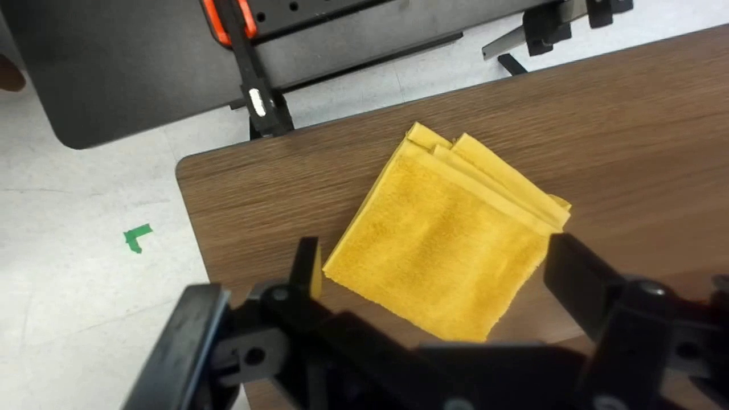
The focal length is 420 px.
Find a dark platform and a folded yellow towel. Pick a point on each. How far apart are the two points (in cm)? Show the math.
Dark platform: at (131, 69), depth ≈ 32.5 cm
Folded yellow towel: at (438, 227), depth ≈ 42.1 cm
Gap in the image plane ≈ 28.6 cm
Depth gap = 42.1 - 32.5 = 9.6 cm
Total distance = √(gap in the image plane² + depth gap²) = √(28.6² + 9.6²) = 30.2 cm
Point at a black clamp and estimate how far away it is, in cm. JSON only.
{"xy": [258, 102], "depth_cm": 29.2}
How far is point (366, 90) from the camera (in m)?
1.12
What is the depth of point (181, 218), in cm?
114.9
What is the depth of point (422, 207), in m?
0.42
